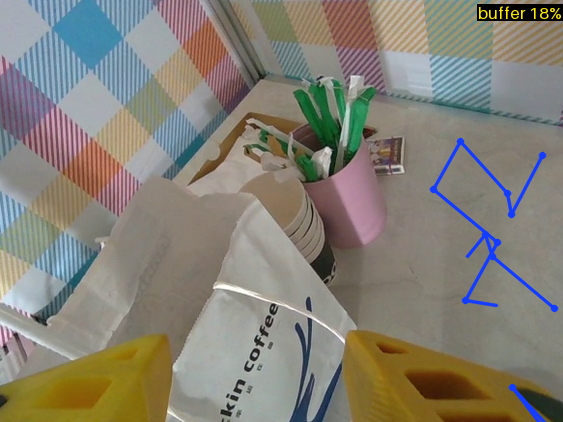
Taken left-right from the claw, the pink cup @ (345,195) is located 0.110 m right.
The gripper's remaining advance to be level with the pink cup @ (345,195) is 0.340 m.
